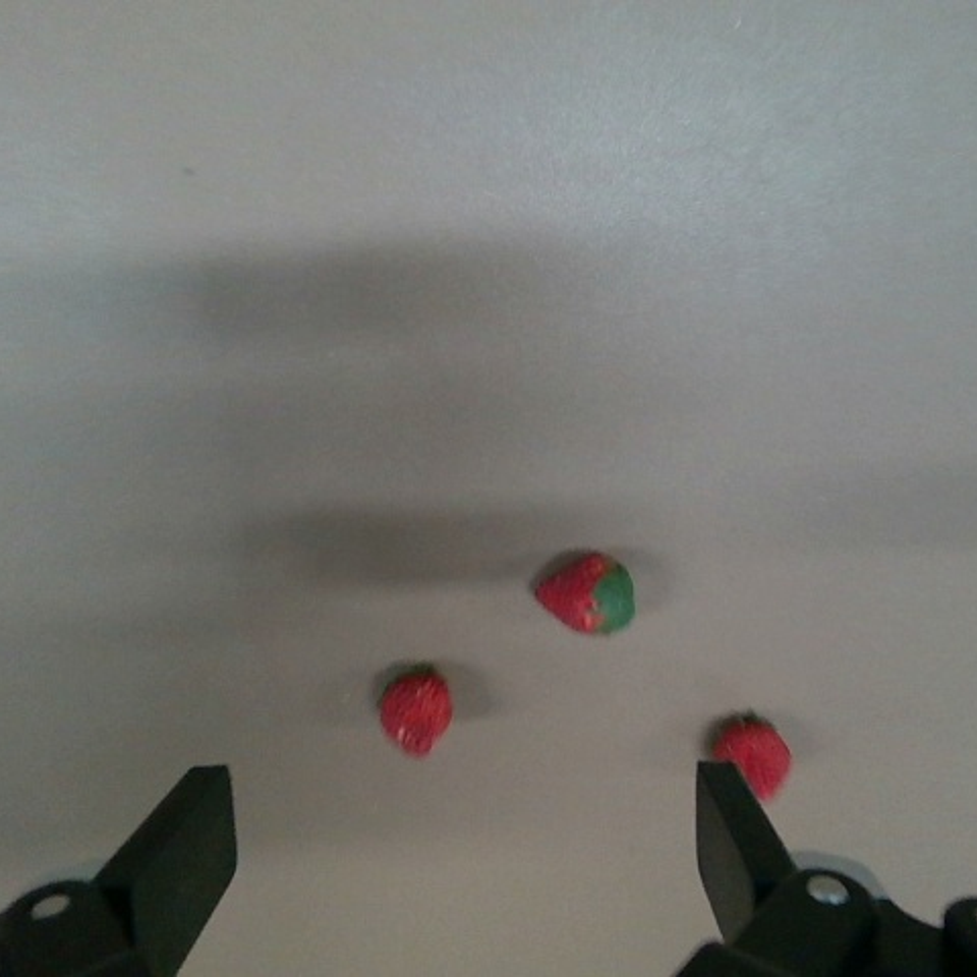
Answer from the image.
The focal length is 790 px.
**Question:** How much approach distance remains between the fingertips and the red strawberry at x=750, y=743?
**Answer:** 15.1 cm

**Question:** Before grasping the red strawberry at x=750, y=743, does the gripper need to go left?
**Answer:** no

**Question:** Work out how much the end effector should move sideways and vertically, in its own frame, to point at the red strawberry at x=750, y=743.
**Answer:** right by 10.7 cm, then down by 6.2 cm

